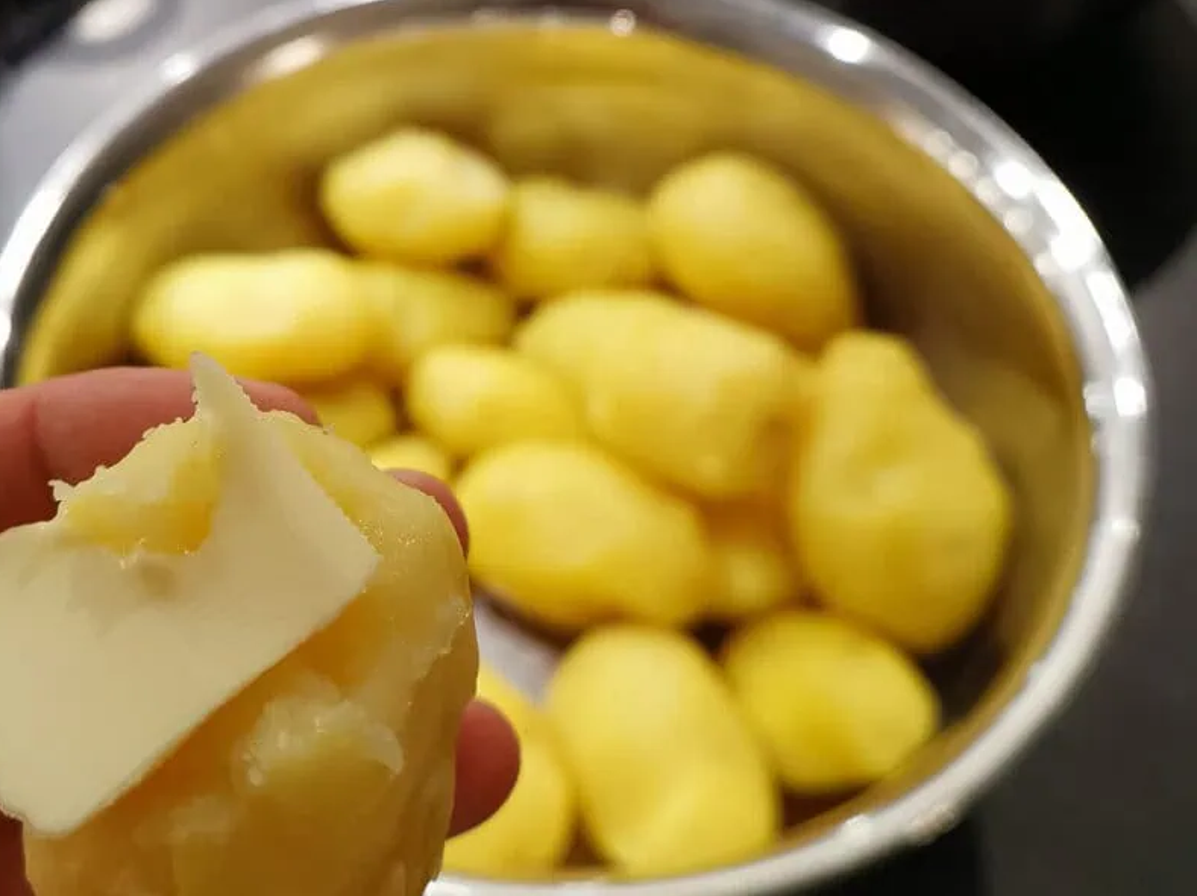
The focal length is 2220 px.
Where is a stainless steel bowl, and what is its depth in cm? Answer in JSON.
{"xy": [628, 123], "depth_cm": 43.1}
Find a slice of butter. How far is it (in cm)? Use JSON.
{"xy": [131, 622], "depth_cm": 24.4}
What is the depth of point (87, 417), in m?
0.322
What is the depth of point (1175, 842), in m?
0.364
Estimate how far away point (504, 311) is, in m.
0.430
